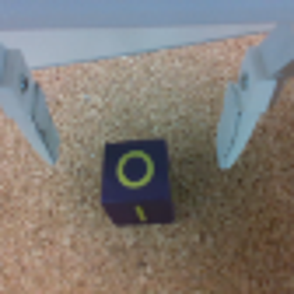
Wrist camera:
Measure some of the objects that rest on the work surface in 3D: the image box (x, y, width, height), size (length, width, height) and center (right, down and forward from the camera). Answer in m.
1. dark purple cube: [102, 140, 73, 84]; [0.035, 0.035, 0.034]; [-0.004, 0.021, 0.202] m

